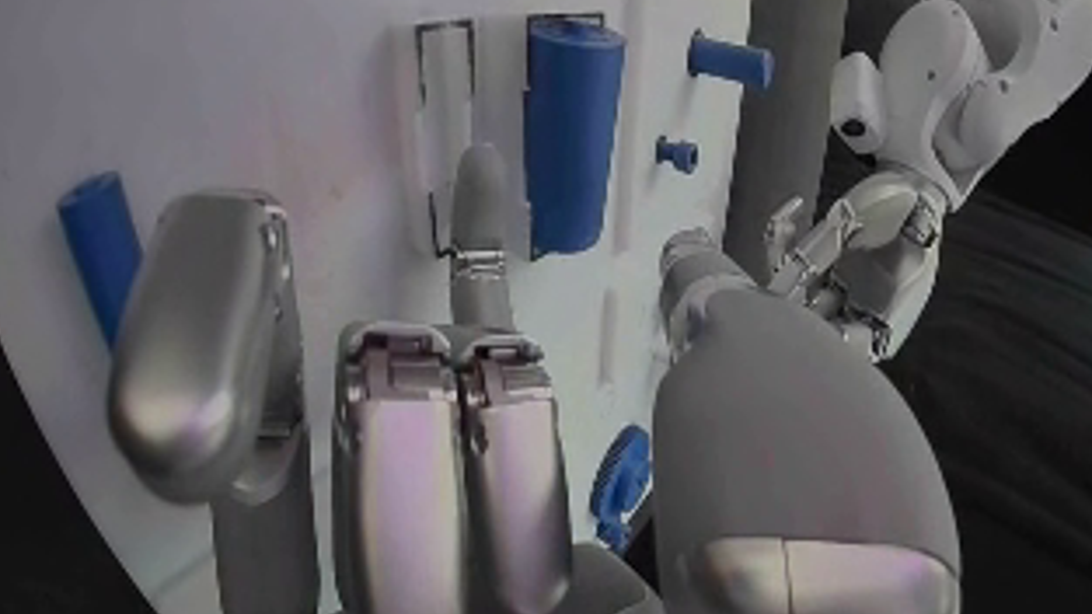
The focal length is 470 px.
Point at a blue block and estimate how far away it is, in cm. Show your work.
Location: (570, 130)
Edge pixels: (526, 134), (617, 139)
Size in the image = sqrt((617 - 526)^2 + (139 - 134)^2) = 91 px
Actual size ≈ 3.0 cm
Depth = focal length * actual size / size in the image = 470 * 3.0 / 91 = 15.5 cm
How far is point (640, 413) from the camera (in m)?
0.316
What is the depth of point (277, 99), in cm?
9.9
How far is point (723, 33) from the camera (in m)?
0.263
